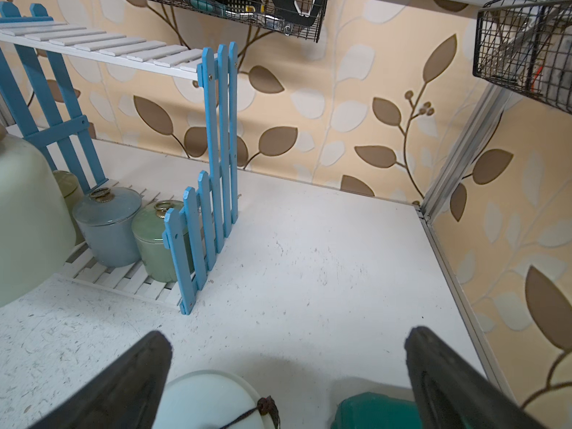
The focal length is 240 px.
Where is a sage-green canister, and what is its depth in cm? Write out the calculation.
Pixel: (148, 220)
Edge pixels: (152, 277), (158, 201)
Size in pixels = √((158 − 152)² + (277 − 201)²) = 76 px
Physical size ≈ 10.4 cm
Distance from the camera = focal length × physical size ÷ size in pixels = 240 × 10.4 ÷ 76 = 32.8 cm
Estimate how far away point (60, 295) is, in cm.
34.6
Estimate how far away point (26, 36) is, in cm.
29.0
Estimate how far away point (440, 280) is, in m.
0.460
